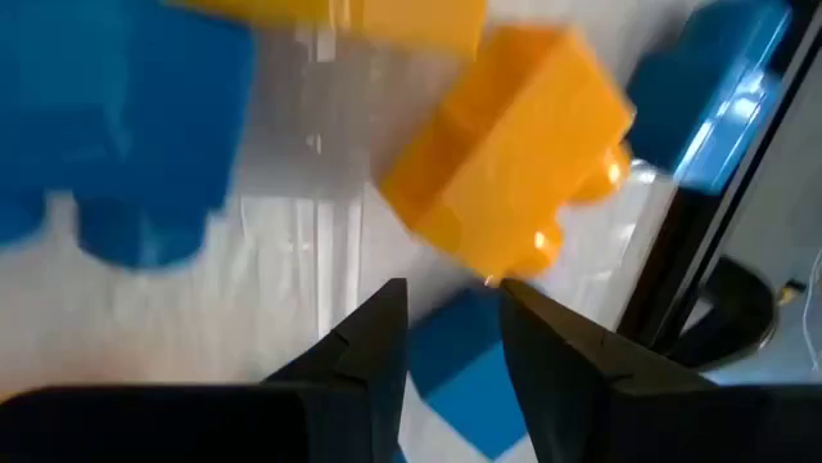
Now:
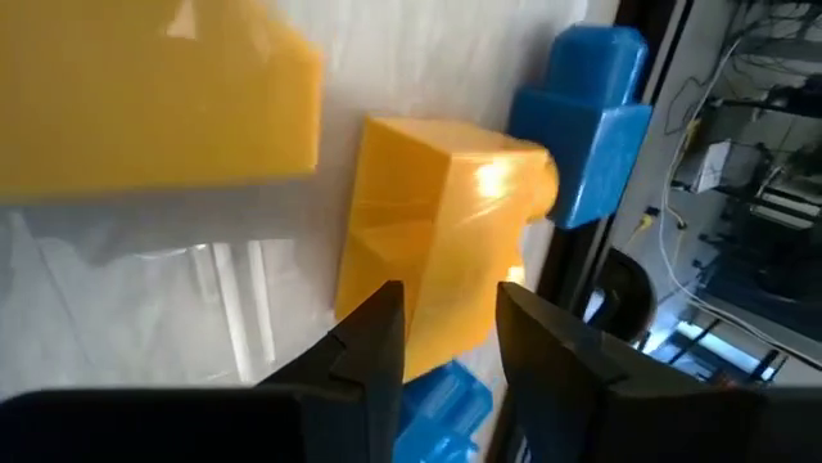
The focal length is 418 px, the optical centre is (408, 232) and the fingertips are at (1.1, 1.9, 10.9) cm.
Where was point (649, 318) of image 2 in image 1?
[766, 331]
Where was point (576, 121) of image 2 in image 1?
[698, 74]
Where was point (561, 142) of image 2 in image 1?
[676, 100]
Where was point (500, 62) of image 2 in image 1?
[629, 34]
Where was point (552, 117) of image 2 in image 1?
[674, 76]
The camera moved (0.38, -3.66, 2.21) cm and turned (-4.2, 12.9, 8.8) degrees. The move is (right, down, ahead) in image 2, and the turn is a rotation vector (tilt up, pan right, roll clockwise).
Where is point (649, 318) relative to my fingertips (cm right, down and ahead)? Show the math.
Same point in image 1: (766, 331)
Lens distortion: small
Corrected for the turn = (766, 331) rotated by (4.2, -12.9, -8.8) degrees = (632, 247)
Parallax in y = 247 - 318 = -71 px
Pixels from centre = 247 - 232 = 15 px
Depth = (focal length * move down - pixels from centre * move ahead) / parallax = (418 * (-3.66) - 15 * 2.21) / (-71) = (-1529.88 - 33.15) / (-71) = -1563.03 / (-71) = 22.0 cm
Right of the camera = (x - centre x) * depth / focal length = (649 - 408) * 22.0 / 418 = 12.7 cm
Down from the camera = (y - centre y) * depth / focal length = (318 - 232) * 22.0 / 418 = 4.5 cm
From the fingertips = (right, down, depth) - fingertips = (12.7, 4.5, 22.0) - (1.1, 1.9, 10.9) = (11.6, 2.6, 11.1) cm
Is that point where the fingertips would close? no
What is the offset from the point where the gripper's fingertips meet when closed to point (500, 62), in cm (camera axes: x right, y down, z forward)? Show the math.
Same point in image 1: (629, 34)
Lens distortion: small
Corrected for the turn = (629, 34) rotated by (4.2, -12.9, -8.8) degrees = (493, -11)
Parallax in y = -11 - 62 = -73 px
Pixels from centre = -11 - 232 = -243 px
Depth = (focal length * move down - pixels from centre * move ahead) / parallax = (418 * (-3.66) - (-243) * 2.21) / (-73) = (-1529.88 - (-537.03)) / (-73) = -992.85 / (-73) = 13.6 cm
Right of the camera = (x - centre x) * depth / focal length = (500 - 408) * 13.6 / 418 = 3.0 cm
Down from the camera = (y - centre y) * depth / focal length = (62 - 232) * 13.6 / 418 = -5.5 cm
From the fingertips = (right, down, depth) - fingertips = (3.0, -5.5, 13.6) - (1.1, 1.9, 10.9) = (1.9, -7.4, 2.7) cm
Is that point where the fingertips would close? no
